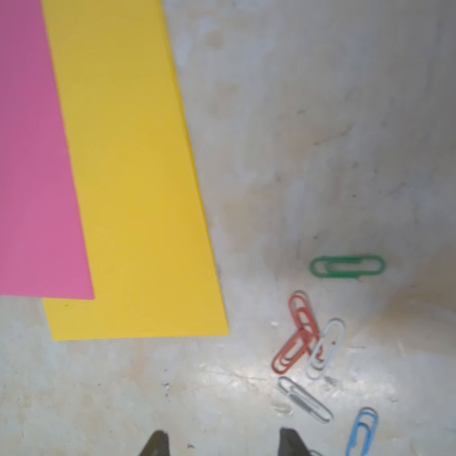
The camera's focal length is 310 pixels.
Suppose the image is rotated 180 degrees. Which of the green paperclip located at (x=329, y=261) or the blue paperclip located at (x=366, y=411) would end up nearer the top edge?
the blue paperclip

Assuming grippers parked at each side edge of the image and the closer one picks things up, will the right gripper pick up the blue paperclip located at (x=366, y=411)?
yes

